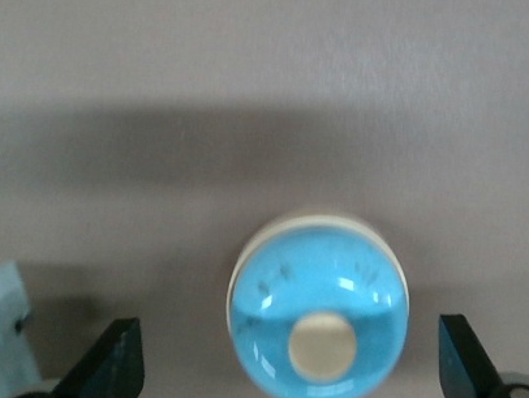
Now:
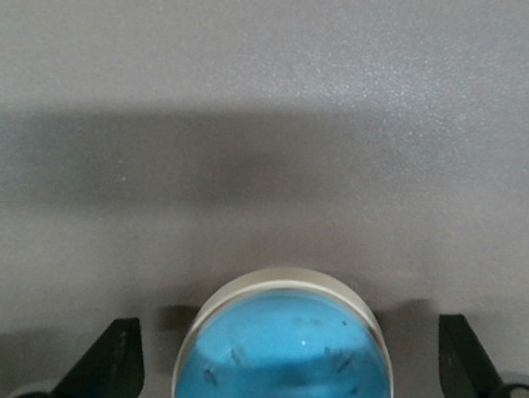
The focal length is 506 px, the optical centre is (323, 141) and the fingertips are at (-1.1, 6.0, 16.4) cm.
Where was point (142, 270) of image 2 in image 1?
[183, 237]
